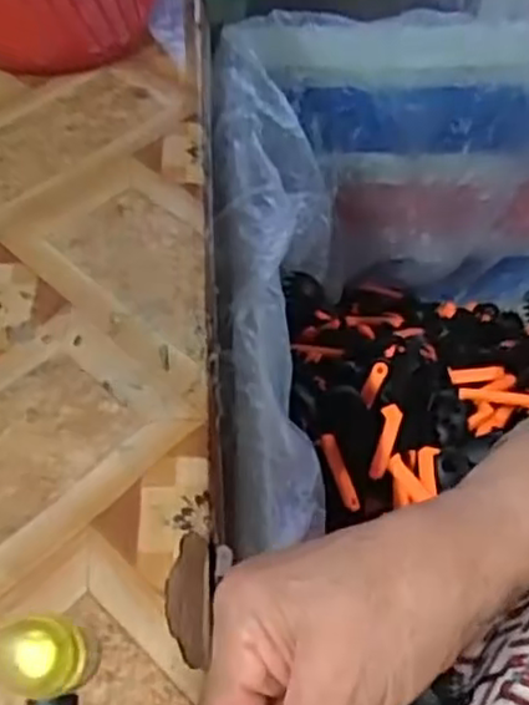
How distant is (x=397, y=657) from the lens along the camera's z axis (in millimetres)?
240

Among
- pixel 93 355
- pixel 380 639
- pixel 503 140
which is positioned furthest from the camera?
pixel 503 140

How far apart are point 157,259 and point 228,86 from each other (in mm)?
642

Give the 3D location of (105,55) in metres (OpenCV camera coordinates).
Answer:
(-0.108, -0.200, 0.570)

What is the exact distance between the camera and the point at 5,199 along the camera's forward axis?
487mm

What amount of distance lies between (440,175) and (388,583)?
105.9 cm

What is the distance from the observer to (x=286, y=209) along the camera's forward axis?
869 mm

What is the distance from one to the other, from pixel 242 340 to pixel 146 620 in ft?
1.383

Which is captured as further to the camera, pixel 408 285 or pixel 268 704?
pixel 408 285

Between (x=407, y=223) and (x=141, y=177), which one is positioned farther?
(x=407, y=223)

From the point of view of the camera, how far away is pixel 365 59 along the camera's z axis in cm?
117.5

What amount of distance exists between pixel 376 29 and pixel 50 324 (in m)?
0.912

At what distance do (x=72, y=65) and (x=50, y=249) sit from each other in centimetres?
19.0

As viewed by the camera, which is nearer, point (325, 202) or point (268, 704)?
point (268, 704)

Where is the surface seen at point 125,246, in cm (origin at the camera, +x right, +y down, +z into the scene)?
(-7.6, -5.7, 44.5)

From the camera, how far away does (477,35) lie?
1.177m

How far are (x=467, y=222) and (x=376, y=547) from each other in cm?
106.1

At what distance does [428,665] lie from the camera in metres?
0.242

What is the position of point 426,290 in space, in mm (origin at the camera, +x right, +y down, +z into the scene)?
(277, -103, 1415)

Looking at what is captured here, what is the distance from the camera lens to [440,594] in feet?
0.805

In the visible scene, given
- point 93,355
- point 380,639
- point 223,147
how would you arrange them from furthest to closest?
point 223,147, point 93,355, point 380,639

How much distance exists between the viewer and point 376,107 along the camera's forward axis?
1.192 metres

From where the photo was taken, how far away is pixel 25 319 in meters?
0.408
